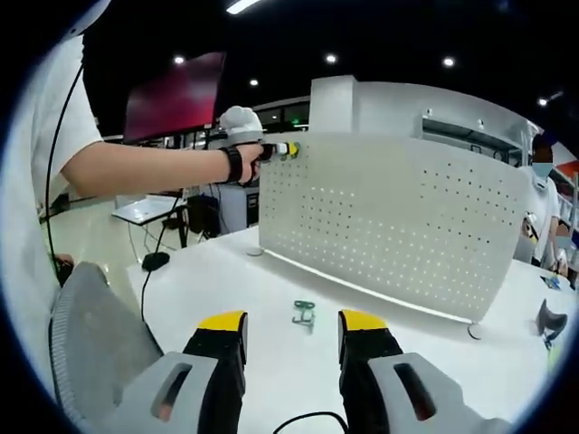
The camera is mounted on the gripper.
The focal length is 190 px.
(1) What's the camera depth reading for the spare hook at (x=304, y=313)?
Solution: around 14 inches
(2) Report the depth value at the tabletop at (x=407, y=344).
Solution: around 10 inches
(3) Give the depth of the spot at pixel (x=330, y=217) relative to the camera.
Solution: around 18 inches
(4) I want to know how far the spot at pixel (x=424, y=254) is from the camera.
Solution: around 13 inches
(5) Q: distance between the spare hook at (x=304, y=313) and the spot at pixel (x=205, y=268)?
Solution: around 12 inches
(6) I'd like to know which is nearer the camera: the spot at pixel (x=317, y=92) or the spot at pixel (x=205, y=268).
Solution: the spot at pixel (x=205, y=268)
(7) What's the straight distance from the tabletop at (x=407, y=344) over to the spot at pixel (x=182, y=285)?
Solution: around 20 inches
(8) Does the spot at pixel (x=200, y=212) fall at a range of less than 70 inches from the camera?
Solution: no
